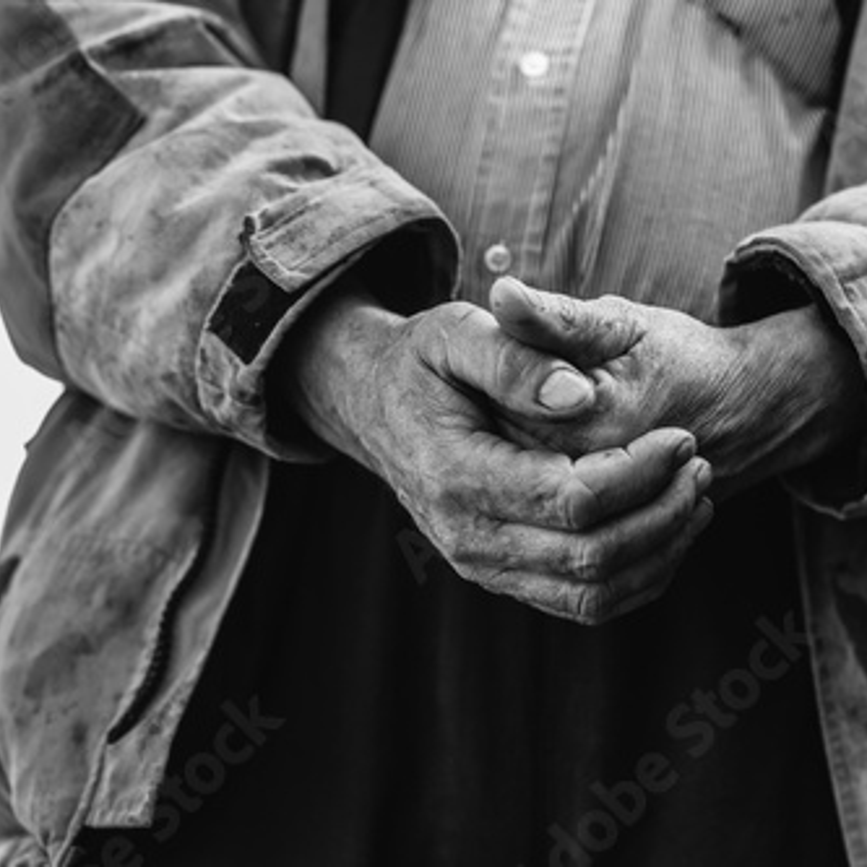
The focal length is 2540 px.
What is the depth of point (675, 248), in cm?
97.7
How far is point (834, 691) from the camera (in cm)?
95.9
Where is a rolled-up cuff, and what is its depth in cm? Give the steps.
Location: (303, 279)
Endpoints: (204, 410), (410, 186)
Size in pixels = √((410 − 204)² + (410 − 186)²) = 304 px
Actual size ≈ 11.0 cm
Depth = focal length × actual size / size in pixels = 2540 × 11.0 / 304 = 91.9 cm
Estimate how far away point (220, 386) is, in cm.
92.6
